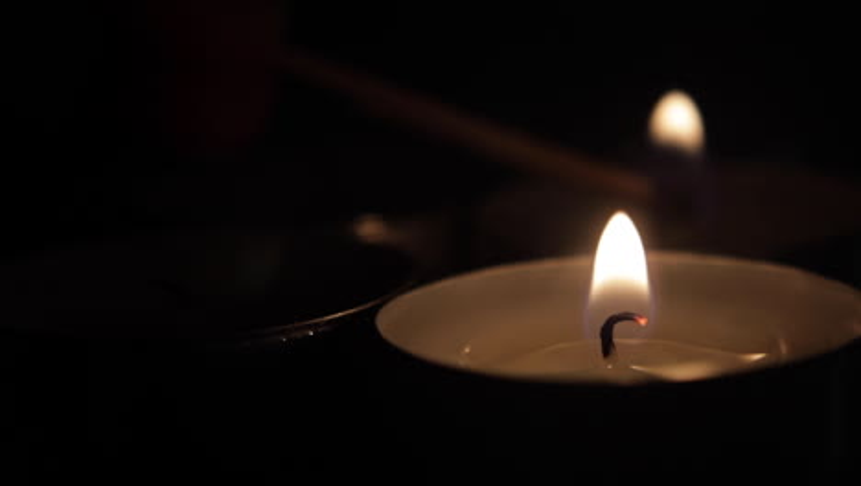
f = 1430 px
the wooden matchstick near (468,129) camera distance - 0.140 m
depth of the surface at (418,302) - 0.090 m
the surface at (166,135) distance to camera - 0.143 m
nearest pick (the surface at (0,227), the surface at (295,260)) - the surface at (295,260)
